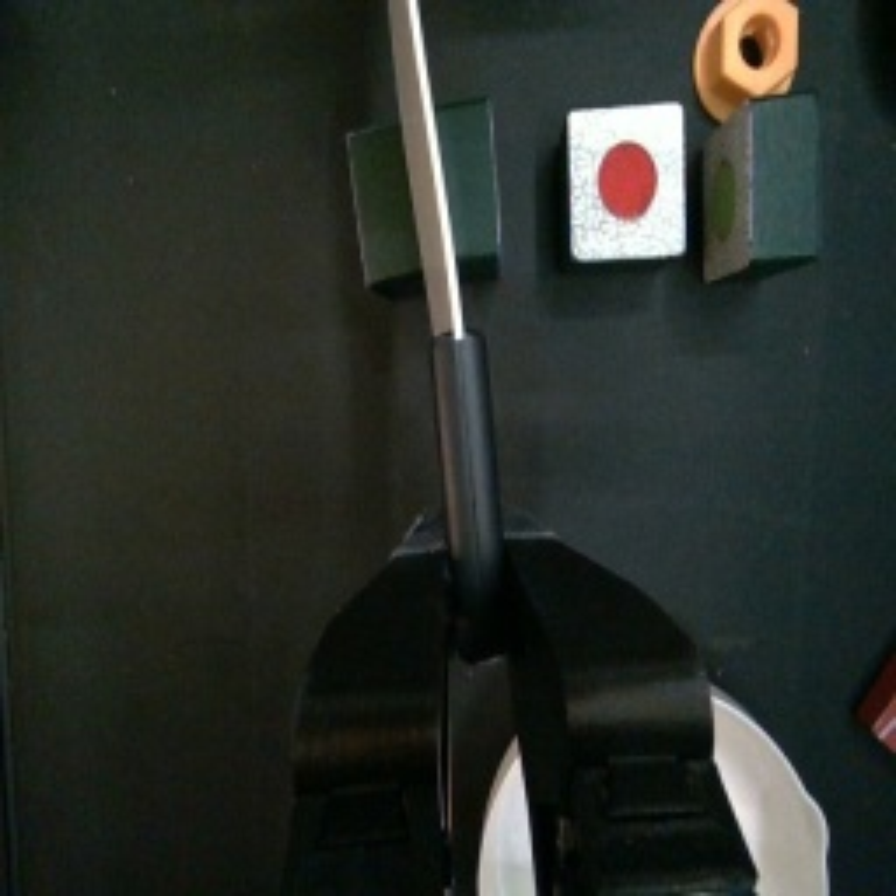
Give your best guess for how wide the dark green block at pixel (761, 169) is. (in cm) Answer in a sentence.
The dark green block at pixel (761, 169) is roughly 3.2 cm across.
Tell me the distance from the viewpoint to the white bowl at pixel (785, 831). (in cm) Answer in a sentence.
The distance from the camera to the white bowl at pixel (785, 831) is 18.3 cm.
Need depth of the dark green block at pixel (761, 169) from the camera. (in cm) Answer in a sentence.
Relative to the camera, the dark green block at pixel (761, 169) sits at a depth of 15.3 cm.
